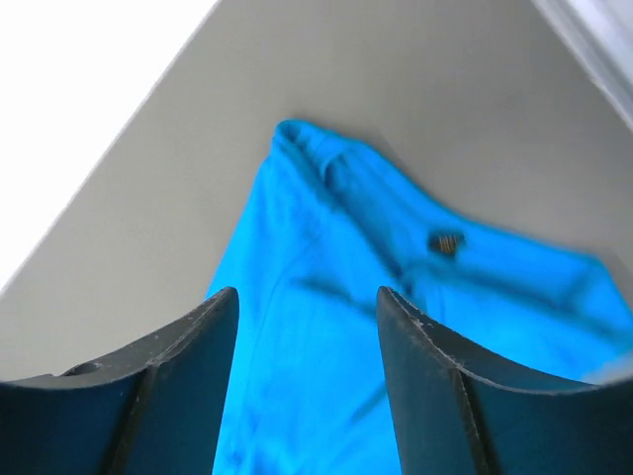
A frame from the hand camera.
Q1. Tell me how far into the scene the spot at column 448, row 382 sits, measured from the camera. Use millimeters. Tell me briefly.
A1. 73 mm or so.

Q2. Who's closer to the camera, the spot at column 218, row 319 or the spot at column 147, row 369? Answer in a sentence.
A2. The nearer one is the spot at column 147, row 369.

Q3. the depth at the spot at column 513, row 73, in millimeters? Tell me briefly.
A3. Depth: 201 mm.

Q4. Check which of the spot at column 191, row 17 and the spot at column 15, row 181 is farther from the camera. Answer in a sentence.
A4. The spot at column 15, row 181 is the farther one.

